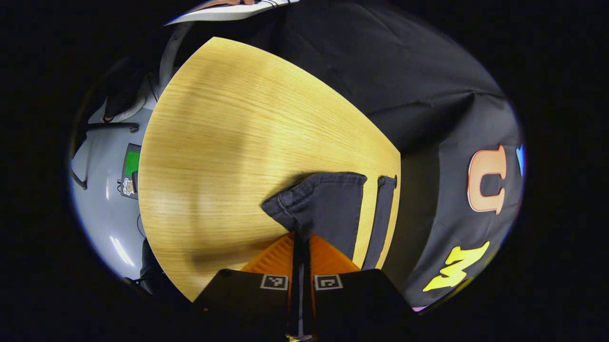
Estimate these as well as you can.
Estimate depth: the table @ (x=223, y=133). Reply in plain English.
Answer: It's about 101 millimetres away.
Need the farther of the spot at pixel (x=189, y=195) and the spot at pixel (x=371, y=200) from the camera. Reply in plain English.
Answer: The more distant is the spot at pixel (x=371, y=200).
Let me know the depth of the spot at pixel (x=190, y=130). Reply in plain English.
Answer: Looks like 82 millimetres.
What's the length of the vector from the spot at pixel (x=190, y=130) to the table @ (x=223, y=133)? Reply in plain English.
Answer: approx 27 millimetres
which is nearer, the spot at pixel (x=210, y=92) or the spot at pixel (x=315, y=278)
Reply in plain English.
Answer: The closer one is the spot at pixel (x=315, y=278).
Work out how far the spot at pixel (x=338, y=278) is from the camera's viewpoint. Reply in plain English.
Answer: Looks like 63 millimetres.
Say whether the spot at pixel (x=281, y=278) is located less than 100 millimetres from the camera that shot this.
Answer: Yes
